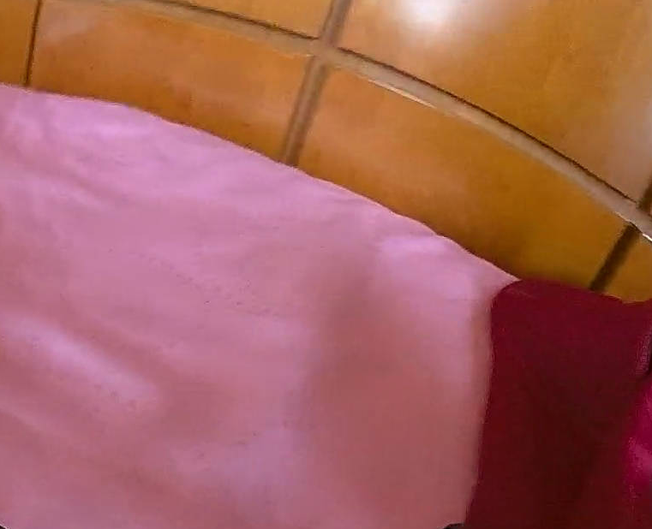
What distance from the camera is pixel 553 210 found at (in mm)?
507

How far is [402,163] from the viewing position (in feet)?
1.701

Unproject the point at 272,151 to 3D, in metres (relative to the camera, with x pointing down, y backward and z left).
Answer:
(-0.120, -0.545, 0.052)

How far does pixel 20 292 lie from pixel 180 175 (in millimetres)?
197

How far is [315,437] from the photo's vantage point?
0.225 metres

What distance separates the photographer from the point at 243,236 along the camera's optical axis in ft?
1.191

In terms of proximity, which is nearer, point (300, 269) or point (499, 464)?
point (499, 464)

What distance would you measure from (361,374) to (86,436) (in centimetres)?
14.8

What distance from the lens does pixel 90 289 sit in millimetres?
262

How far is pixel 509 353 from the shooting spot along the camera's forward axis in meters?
0.331

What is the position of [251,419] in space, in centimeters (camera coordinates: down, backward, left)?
(6.7, -22.0, 3.2)

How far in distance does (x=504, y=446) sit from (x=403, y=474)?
2.68 inches

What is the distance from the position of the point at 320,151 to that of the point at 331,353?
0.979 ft

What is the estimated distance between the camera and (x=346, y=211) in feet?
1.480

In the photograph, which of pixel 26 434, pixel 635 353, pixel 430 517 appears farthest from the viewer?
pixel 635 353

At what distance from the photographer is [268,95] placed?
52.0 centimetres

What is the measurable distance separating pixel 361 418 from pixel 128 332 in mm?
121

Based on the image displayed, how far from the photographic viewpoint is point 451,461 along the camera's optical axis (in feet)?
0.803

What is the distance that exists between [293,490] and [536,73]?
17.29 inches

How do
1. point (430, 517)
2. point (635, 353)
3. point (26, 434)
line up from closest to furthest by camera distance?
point (26, 434)
point (430, 517)
point (635, 353)

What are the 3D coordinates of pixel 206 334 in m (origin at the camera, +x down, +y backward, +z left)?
(0.035, -0.262, 0.061)

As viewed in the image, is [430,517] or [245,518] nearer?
[245,518]

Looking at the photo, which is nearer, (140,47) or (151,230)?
(151,230)
